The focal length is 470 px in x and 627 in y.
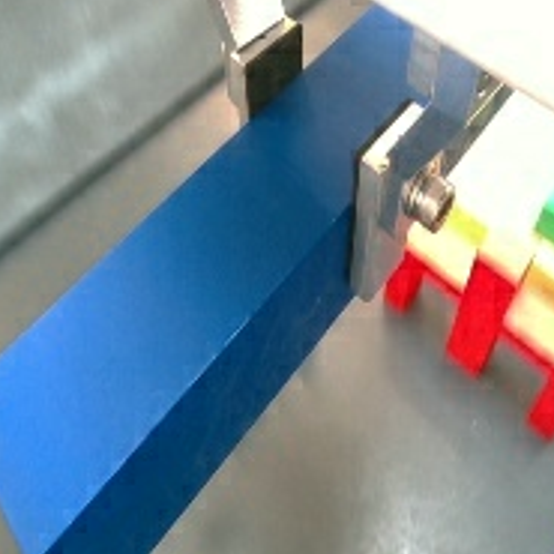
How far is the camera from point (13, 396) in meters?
0.098

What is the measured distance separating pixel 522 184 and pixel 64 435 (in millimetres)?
396

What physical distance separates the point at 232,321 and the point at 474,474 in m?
0.293

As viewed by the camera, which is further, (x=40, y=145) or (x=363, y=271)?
(x=40, y=145)

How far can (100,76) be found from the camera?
510mm

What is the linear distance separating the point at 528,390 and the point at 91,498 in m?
0.360

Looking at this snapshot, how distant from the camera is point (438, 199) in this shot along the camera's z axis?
0.366 feet

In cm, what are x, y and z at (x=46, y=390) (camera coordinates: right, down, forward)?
(-4.8, 1.8, 9.8)

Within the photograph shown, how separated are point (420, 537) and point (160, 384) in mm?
277

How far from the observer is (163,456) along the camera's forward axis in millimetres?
100

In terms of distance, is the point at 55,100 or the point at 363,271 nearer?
the point at 363,271

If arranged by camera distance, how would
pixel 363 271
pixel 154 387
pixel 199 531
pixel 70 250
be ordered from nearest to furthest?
1. pixel 154 387
2. pixel 363 271
3. pixel 199 531
4. pixel 70 250

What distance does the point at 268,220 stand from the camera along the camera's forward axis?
0.117 meters

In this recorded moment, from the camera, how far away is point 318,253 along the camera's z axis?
0.116 m

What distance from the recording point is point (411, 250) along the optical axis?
0.355 meters

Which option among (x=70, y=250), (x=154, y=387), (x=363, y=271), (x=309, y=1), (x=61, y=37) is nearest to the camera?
(x=154, y=387)

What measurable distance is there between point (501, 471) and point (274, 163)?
294 millimetres

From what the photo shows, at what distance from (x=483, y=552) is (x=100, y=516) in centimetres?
29.8

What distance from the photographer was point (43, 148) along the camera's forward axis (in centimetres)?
48.4

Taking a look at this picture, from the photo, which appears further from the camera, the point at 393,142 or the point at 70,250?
the point at 70,250

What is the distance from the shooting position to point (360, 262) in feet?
0.413

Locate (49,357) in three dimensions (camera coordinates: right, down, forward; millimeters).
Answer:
(-49, 13, 102)

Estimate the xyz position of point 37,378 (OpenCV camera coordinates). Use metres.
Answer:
(-0.051, 0.016, 0.100)
